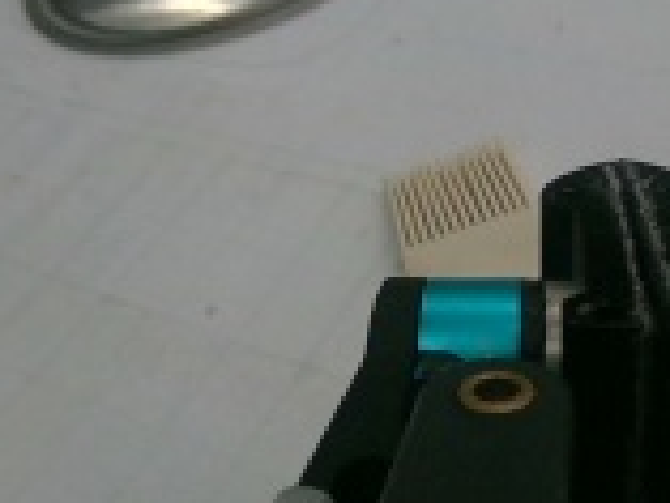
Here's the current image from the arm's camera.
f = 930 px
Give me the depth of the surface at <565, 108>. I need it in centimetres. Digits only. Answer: 22.6
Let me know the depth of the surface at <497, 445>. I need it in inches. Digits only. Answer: 2.5
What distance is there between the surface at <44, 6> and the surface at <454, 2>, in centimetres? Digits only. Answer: 14.4
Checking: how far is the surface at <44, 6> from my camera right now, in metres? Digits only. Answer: 0.332
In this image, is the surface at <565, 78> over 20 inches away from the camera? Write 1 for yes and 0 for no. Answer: 0
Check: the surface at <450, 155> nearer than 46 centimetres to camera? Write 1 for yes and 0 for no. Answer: 1
